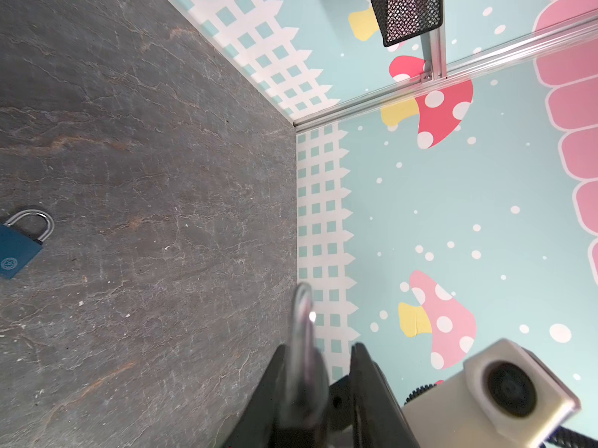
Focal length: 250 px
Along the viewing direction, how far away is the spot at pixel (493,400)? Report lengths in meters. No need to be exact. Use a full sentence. The depth of the spot at pixel (493,400) is 0.12 m.
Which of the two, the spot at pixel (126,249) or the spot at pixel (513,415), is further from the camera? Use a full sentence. Of the two, the spot at pixel (126,249) and the spot at pixel (513,415), the farther is the spot at pixel (126,249).
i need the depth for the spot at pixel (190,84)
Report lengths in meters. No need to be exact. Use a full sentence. The estimated depth of the spot at pixel (190,84) from the camera is 0.47 m.
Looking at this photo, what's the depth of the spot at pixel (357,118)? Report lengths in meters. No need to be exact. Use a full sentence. The camera is separated from the spot at pixel (357,118) by 0.75 m.
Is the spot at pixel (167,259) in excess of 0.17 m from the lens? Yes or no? Yes
